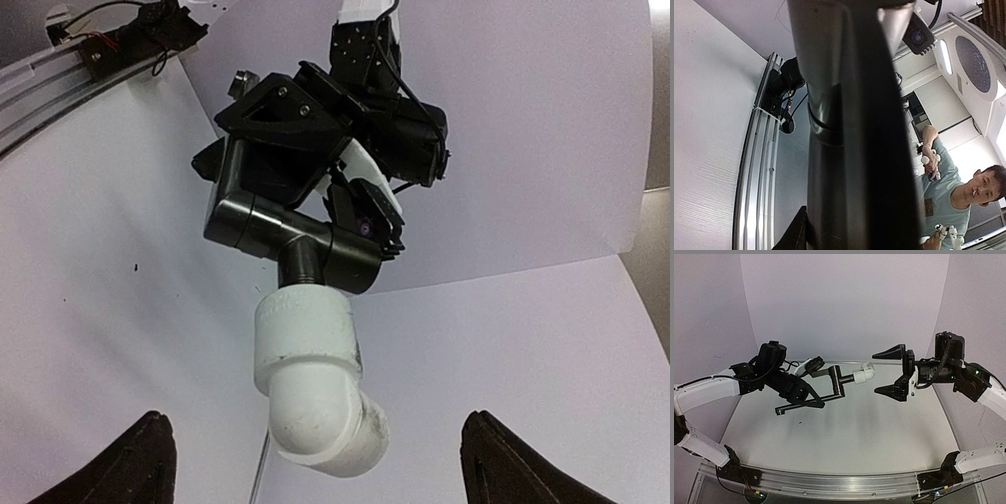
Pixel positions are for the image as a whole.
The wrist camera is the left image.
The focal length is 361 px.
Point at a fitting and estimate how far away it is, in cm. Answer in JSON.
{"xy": [314, 379], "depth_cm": 10.1}
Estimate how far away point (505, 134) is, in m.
0.654
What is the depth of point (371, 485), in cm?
61.3
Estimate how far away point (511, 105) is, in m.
0.611
